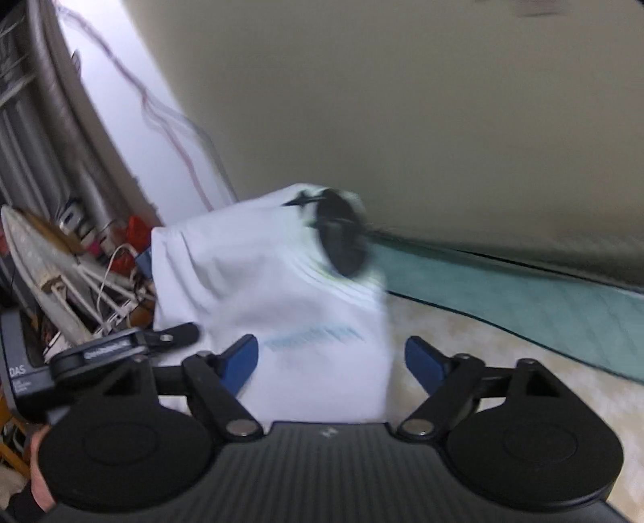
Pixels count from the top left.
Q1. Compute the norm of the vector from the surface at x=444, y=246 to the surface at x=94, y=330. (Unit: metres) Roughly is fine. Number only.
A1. 0.65

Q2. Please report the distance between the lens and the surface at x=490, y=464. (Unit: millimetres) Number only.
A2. 42

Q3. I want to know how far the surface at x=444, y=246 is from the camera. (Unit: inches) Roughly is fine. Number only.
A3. 11

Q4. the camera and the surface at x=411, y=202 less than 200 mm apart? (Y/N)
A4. N

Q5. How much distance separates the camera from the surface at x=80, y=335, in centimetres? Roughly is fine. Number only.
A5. 42

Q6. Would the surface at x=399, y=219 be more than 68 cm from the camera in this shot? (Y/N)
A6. N

